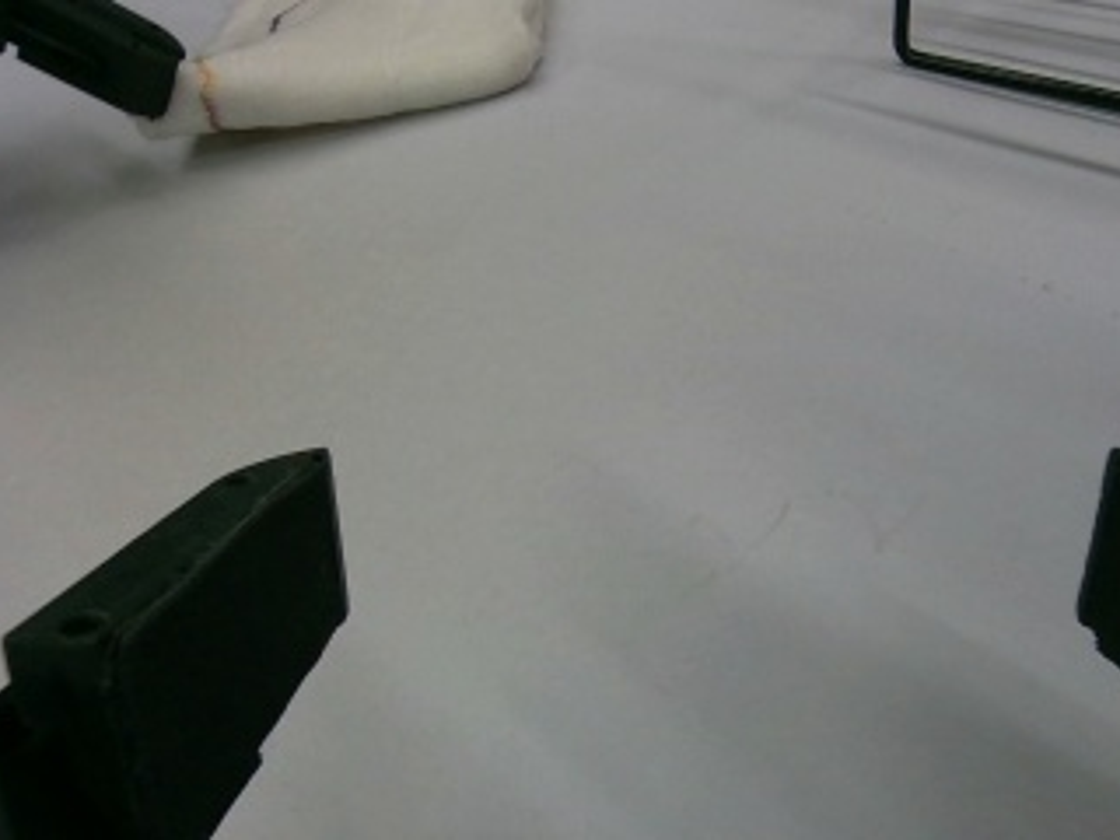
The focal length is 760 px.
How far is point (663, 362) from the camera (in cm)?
17.6
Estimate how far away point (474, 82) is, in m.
0.262
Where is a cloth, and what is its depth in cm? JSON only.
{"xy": [309, 61], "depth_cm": 26.2}
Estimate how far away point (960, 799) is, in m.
0.112
